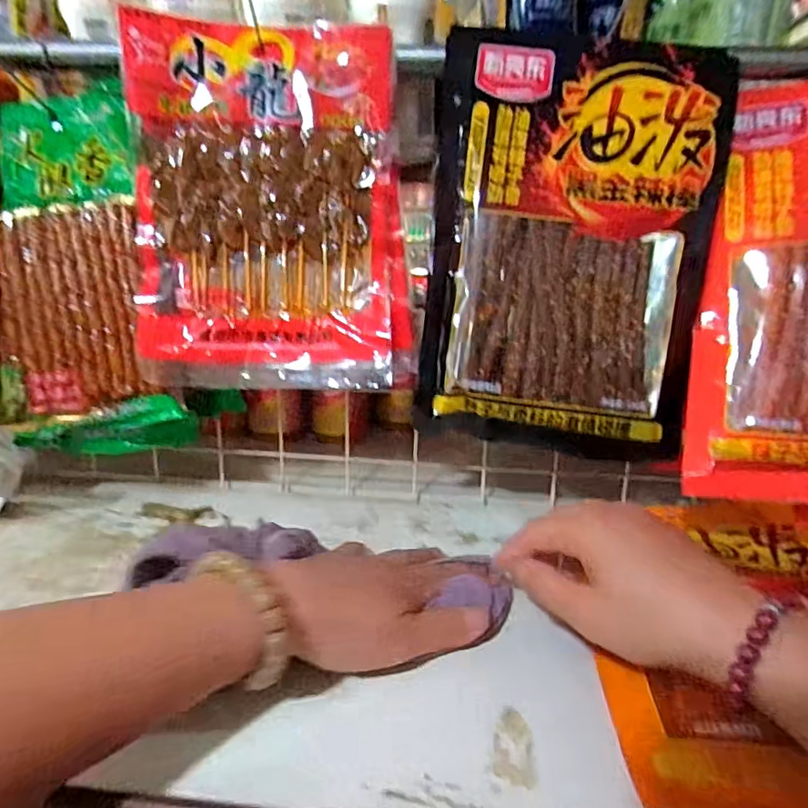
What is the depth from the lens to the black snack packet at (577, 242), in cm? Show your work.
Edges: (617, 40), (574, 456)
True size across the line of sight ≈ 29.2 cm
Apparent size = √((617 - 574)² + (456 - 40)²) = 418 px
Focal length ≈ 550 px
Distance = focal length × true size / apparent size = 550 × 29.2 / 418 = 38.4 cm
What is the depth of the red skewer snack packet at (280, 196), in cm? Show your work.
Edges: (263, 26), (263, 387)
True size across the line of sight ≈ 25.5 cm
Apparent size = 387 - 26 = 361 px
Distance = focal length × true size / apparent size = 550 × 25.5 / 361 = 38.9 cm
